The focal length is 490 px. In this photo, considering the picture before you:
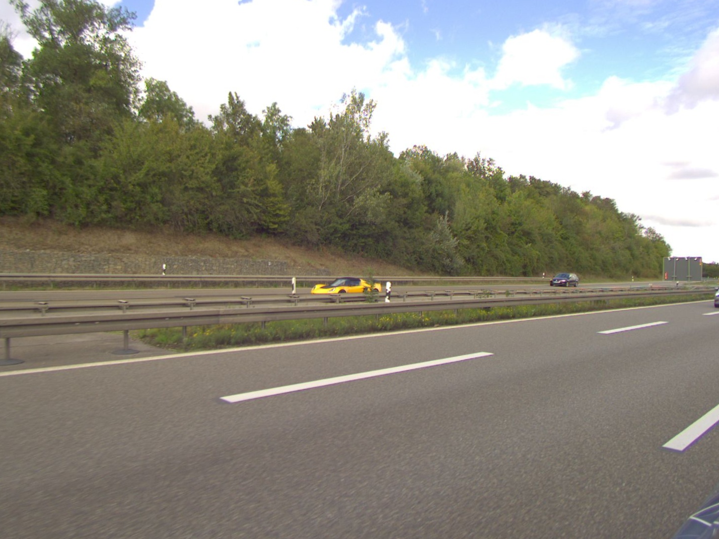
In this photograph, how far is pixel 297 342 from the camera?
10.8 metres

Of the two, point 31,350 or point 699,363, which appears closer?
point 31,350

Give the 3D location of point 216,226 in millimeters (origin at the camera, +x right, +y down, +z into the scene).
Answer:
(-9644, -2783, 32471)

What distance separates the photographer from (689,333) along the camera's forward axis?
1421 centimetres

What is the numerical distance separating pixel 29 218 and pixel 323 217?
2134 centimetres

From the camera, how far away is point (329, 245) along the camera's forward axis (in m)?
40.5

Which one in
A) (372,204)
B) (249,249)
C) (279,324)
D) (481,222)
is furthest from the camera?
(481,222)

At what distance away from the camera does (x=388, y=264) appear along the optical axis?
44.8m

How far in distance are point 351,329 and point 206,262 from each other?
62.7ft

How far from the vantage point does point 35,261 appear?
893 inches

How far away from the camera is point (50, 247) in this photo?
2354 cm

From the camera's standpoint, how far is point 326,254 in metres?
39.7

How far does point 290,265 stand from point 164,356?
84.3 ft

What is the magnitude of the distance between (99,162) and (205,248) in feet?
25.3

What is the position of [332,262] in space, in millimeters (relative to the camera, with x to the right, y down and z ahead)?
(-2165, -546, 39072)

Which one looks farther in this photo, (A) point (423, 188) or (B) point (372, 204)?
(A) point (423, 188)

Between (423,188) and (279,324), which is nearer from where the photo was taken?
(279,324)

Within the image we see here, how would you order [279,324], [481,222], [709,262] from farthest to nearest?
[481,222], [709,262], [279,324]

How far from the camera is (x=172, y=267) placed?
2783 centimetres

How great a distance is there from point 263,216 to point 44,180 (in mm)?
13981

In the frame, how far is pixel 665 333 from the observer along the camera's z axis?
1399 centimetres

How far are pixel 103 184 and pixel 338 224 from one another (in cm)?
1848

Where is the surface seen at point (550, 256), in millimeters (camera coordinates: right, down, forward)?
(26098, -1634, 70928)
